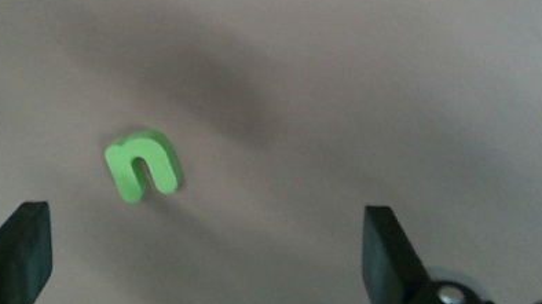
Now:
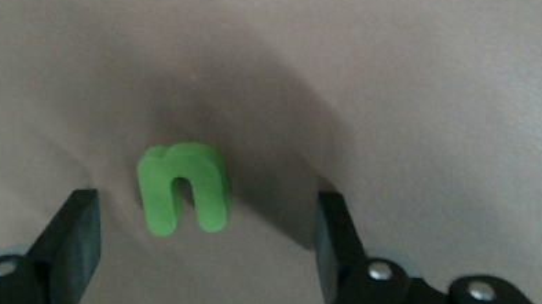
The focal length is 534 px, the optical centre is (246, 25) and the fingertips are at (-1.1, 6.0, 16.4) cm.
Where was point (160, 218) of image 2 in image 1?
[129, 189]
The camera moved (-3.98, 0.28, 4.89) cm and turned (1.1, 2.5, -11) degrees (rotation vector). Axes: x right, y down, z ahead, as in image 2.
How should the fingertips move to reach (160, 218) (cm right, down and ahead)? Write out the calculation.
Match in image 1: (129, 189)
Lens distortion: small
Corrected for the turn = (129, 189) rotated by (-1.1, -2.5, 11) degrees = (73, 174)
Parallax in x = 73 - 160 = -87 px
Pixels from centre = 73 - 246 = -173 px
Depth = (focal length * move right - pixels from centre * move ahead) / parallax = (534 * (-3.98) - (-173) * 4.89) / (-87) = (-2125.32 - (-845.97)) / (-87) = -1279.35 / (-87) = 14.7 cm
Right of the camera = (x - centre x) * depth / focal length = (160 - 246) * 14.7 / 534 = -2.4 cm
Down from the camera = (y - centre y) * depth / focal length = (218 - 25) * 14.7 / 534 = 5.3 cm
Offset = (right, down, depth) - fingertips = (-2.4, 5.3, 14.7) - (-1.1, 6.0, 16.4) = (-1.3, -0.7, -1.7) cm
If I closed now, would that point be between the fingertips? yes
